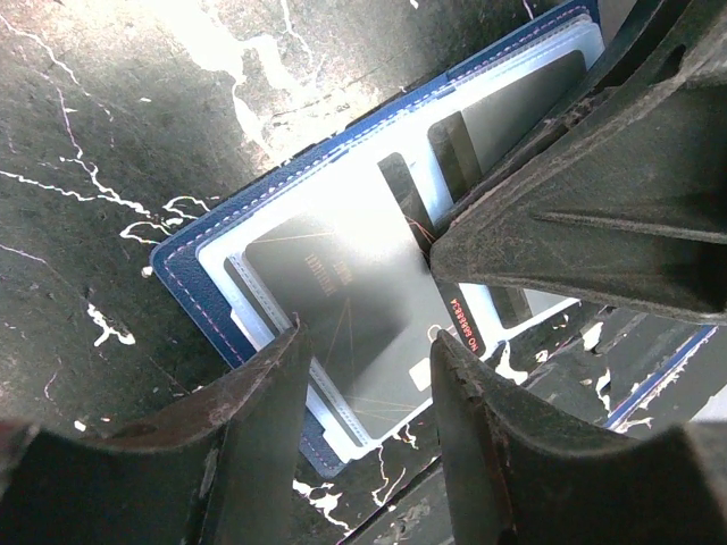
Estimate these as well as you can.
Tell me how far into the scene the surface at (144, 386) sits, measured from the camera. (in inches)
Close to 5.7 inches.

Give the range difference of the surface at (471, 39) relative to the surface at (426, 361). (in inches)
Around -1.0 inches, I think.

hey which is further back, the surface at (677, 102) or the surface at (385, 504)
Probably the surface at (385, 504).

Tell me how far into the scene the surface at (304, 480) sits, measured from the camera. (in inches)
I'd estimate 7.2 inches.

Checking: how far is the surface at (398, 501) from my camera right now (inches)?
I'd say 8.3 inches.

